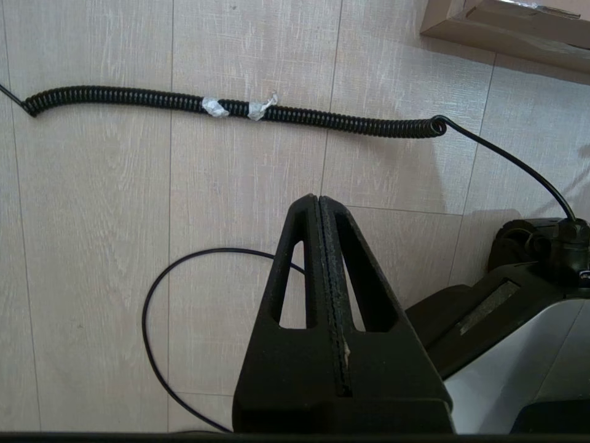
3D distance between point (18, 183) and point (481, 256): 0.58 m
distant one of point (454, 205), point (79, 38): point (454, 205)
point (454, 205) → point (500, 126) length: 0.11 m
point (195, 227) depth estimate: 0.48 m
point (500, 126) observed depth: 0.48 m
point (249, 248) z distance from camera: 0.50 m
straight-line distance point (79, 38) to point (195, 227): 0.23 m
